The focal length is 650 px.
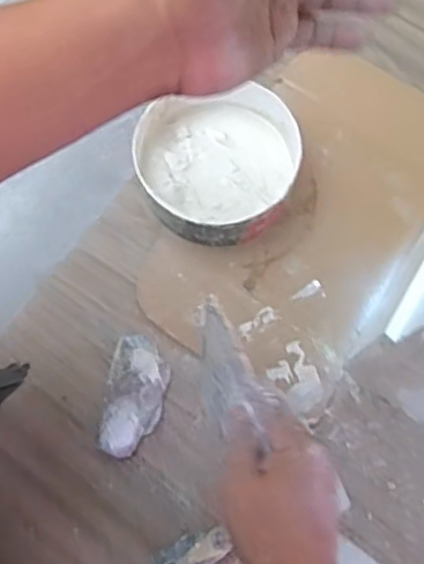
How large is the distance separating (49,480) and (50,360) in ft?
0.368

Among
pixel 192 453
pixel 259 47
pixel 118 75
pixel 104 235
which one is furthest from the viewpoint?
pixel 104 235

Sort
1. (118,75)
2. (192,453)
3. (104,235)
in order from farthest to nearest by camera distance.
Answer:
(104,235)
(192,453)
(118,75)

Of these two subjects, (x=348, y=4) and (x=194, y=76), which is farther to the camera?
(x=348, y=4)

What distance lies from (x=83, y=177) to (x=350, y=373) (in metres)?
0.367

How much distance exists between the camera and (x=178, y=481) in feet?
2.220

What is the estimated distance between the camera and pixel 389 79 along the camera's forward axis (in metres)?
0.755

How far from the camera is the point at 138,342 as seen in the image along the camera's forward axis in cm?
69.0

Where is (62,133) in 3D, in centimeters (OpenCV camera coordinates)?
(-6.9, -6.9, 30.1)

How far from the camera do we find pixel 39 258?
0.719m

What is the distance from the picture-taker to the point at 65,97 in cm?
28.3

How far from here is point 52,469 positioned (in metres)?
0.665

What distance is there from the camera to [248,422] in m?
0.484

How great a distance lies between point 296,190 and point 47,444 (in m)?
0.368

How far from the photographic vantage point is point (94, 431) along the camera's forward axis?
0.680 m

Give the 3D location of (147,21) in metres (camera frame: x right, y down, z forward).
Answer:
(-0.028, -0.110, 0.265)

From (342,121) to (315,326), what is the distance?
0.248 meters

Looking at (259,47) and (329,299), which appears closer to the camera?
(259,47)

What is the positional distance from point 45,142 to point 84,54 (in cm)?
5.1

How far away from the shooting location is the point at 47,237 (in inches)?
28.66

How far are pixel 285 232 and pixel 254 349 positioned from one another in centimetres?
13.1

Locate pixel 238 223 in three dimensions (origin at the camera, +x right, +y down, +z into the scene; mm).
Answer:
(27, -60, 655)

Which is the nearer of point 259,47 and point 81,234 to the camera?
point 259,47
